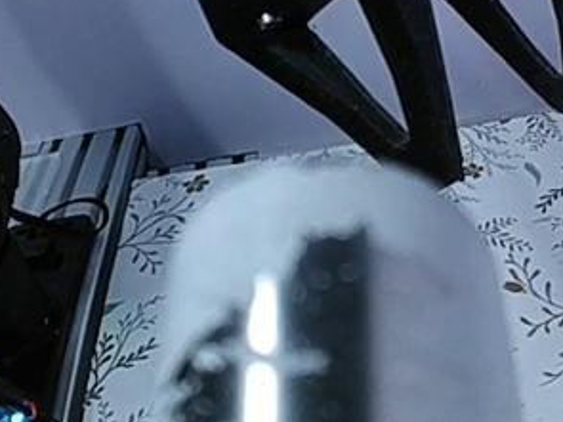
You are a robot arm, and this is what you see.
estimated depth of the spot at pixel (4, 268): 31 cm
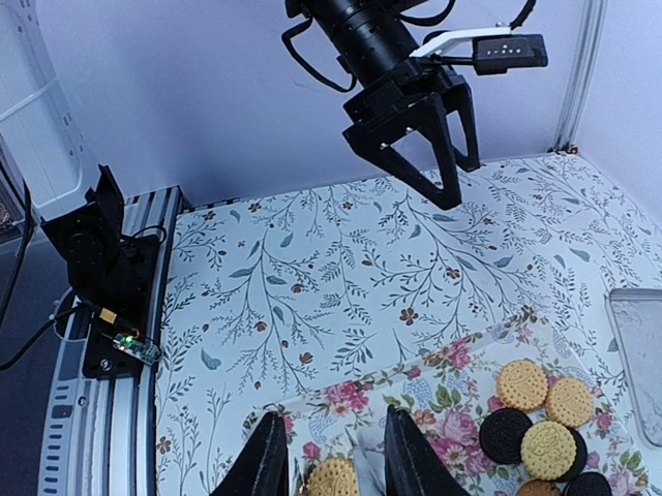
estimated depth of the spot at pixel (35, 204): 22 cm
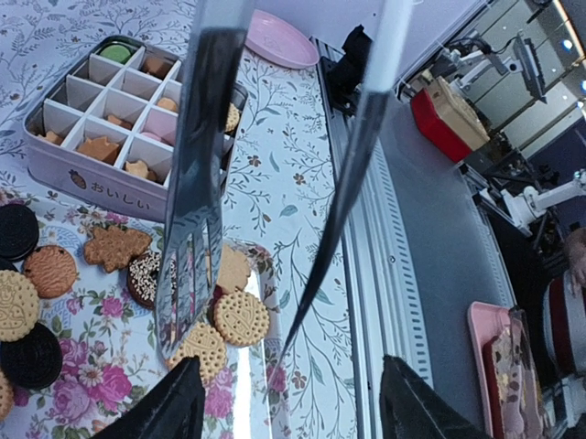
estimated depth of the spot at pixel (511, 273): 68 cm
